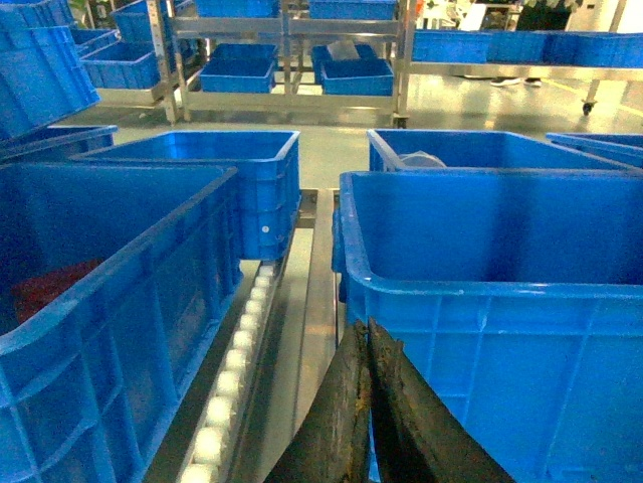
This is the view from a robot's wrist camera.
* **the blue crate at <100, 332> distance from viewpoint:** 246 mm
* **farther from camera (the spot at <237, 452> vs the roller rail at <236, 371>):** the roller rail at <236, 371>
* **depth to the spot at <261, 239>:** 637 mm
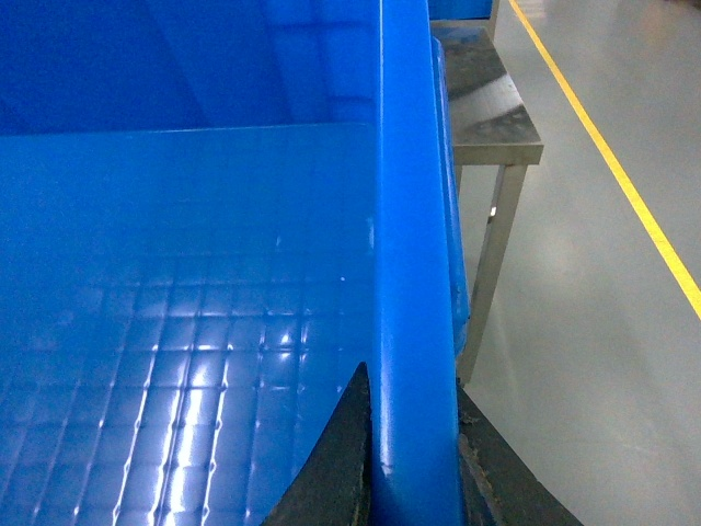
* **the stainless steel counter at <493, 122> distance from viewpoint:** 737 mm
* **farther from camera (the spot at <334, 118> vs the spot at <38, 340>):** the spot at <334, 118>
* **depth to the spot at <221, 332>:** 260 mm
